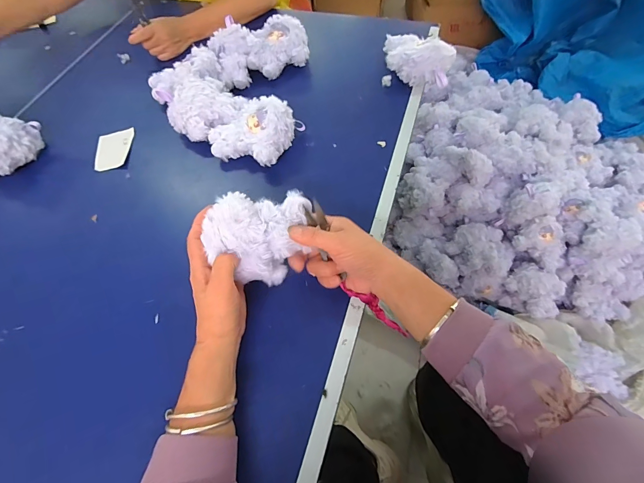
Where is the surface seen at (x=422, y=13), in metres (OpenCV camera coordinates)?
(0.401, -0.914, 1.299)

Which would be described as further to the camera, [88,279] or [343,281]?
[88,279]

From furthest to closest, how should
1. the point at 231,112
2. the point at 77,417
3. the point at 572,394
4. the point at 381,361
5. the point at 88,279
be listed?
the point at 381,361 > the point at 231,112 > the point at 88,279 > the point at 77,417 > the point at 572,394

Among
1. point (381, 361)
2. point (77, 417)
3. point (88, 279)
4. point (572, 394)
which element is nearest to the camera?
point (572, 394)

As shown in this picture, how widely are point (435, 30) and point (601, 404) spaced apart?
2.259 ft

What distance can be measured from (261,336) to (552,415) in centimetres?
29.9

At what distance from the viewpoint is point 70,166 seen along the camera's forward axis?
22.10 inches

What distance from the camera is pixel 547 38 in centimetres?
116.5

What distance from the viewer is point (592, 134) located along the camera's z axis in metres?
0.956

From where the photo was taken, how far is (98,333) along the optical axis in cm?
44.8

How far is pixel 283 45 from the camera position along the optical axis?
60.9cm

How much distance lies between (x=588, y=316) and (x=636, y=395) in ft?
0.590

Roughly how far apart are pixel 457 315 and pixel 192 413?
0.929 feet

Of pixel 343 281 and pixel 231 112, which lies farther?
pixel 231 112

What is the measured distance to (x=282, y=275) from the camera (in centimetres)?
42.0

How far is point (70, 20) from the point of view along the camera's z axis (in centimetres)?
79.7

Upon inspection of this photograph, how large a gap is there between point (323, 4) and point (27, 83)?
44.04 inches

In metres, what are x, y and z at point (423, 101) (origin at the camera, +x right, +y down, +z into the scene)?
(0.374, -0.521, 1.216)

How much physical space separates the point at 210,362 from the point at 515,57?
1432 mm

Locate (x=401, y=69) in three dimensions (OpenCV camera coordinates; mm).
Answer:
(140, -304, 571)

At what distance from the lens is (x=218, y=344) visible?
0.349m

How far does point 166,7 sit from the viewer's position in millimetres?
896

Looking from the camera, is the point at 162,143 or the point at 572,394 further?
the point at 162,143
